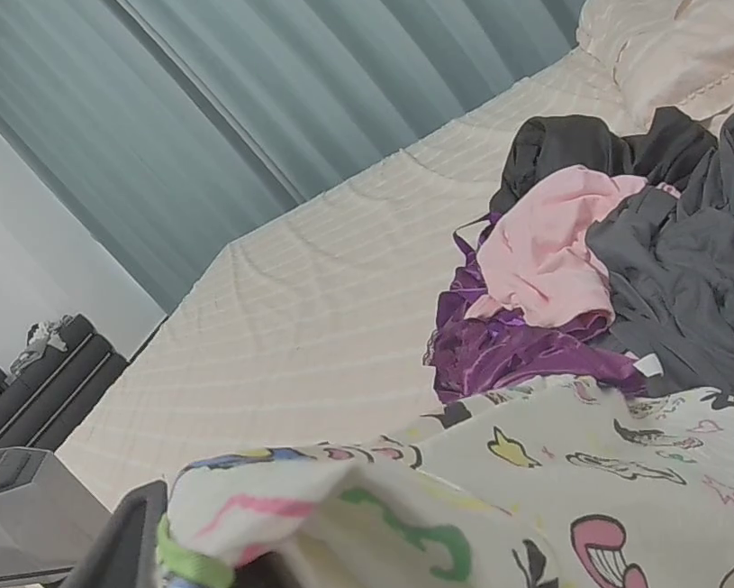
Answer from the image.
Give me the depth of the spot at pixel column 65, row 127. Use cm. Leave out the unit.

212.7

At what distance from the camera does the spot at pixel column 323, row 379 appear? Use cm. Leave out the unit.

77.9

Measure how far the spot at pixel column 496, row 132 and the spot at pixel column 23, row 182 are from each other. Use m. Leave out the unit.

2.816

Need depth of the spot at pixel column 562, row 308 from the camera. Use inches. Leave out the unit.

18.9

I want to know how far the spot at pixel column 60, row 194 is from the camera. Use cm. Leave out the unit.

253.3

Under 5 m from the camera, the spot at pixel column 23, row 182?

Yes.

